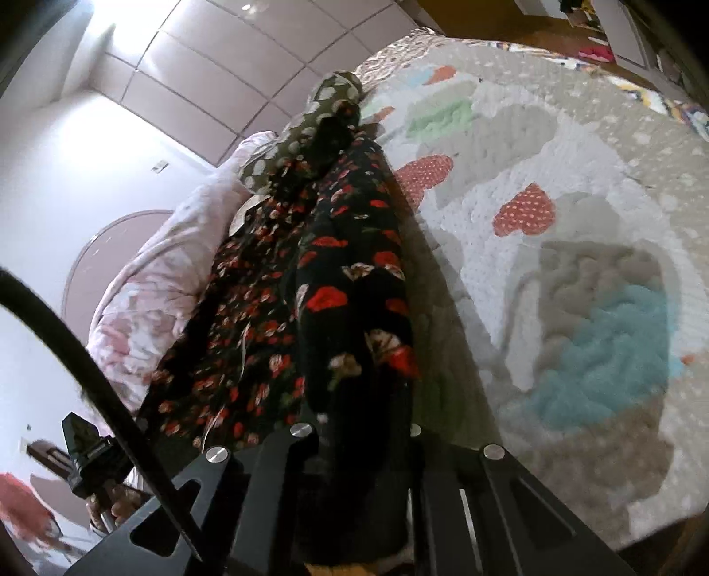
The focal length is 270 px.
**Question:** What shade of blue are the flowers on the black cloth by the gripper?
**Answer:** They aren't blue; the flowers are mostly red with some cream ones.

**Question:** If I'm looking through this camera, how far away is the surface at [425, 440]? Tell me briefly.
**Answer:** I'd estimate 8.0 cm.

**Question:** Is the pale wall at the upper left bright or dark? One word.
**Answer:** Bright

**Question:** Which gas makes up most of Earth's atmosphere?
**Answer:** Nitrogen makes up most of Earth's atmosphere.

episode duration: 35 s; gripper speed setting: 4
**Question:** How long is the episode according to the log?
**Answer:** The episode is 35 s long.

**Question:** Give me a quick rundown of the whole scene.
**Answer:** The view is tilted and shows a dark floral cloth bunched up in front of the gripper, lying along a quilted bed cover with hearts and colored patches. A pale pink bundle of bedding sits to the left, with a paneled headboard or wall behind. Part of a hand holding a dark device shows at the lower left.

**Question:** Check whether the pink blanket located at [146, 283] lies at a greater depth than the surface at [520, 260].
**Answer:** Yes

